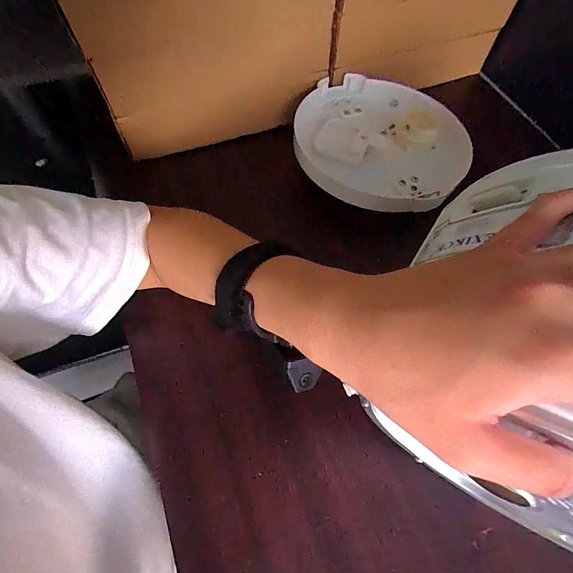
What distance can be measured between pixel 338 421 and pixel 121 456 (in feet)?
0.653

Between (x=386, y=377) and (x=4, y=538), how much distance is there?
0.238 m

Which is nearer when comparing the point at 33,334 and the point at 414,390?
the point at 414,390

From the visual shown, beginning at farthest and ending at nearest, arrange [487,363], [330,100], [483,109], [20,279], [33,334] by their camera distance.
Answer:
[483,109] > [330,100] > [33,334] > [20,279] > [487,363]

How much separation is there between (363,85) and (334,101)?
1.80 inches

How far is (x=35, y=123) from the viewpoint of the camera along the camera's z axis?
22.69 inches

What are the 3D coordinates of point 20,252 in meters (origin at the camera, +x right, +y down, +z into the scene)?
(-0.175, -0.022, 0.223)

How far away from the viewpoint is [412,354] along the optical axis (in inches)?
5.24

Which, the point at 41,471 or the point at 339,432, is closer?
the point at 41,471

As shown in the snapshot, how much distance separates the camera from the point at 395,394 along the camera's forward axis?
13.7 centimetres

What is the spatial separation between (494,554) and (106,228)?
1.308ft

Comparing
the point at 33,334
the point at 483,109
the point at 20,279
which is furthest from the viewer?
the point at 483,109

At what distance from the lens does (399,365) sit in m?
0.136

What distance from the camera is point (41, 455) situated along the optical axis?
0.247m

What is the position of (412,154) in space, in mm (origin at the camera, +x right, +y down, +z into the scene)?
(153, -160, 409)

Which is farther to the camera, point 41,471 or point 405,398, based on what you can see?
point 41,471

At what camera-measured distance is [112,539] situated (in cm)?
30.3

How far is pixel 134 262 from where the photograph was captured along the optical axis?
10.96 inches

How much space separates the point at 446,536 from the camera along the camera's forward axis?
0.273m

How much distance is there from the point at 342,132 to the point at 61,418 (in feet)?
1.338

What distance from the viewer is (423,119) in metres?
0.418

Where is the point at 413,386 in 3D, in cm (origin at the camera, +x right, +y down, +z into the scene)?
(5.0, 3.9, 13.3)

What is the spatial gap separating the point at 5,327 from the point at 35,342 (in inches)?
1.52
